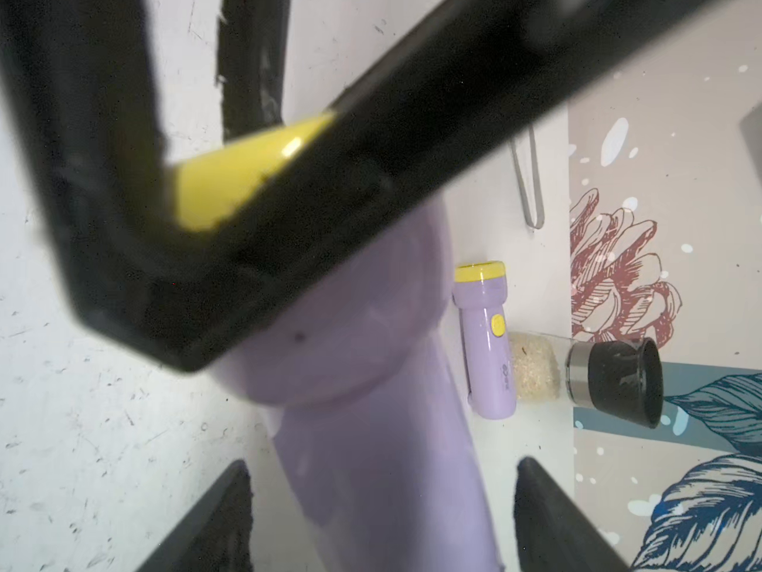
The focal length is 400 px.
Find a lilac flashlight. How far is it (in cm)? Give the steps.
Position in the image: (480, 280)
Endpoints: (477, 263), (490, 418)
Span in the image = sqrt((490 - 477)^2 + (418 - 263)^2) = 156 px
Actual span ≈ 11.9 cm
Distance = focal length * actual span / span in the image = 400 * 11.9 / 156 = 30.5 cm
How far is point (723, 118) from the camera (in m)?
0.474
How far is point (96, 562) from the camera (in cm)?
16.6
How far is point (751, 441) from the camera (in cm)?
41.2
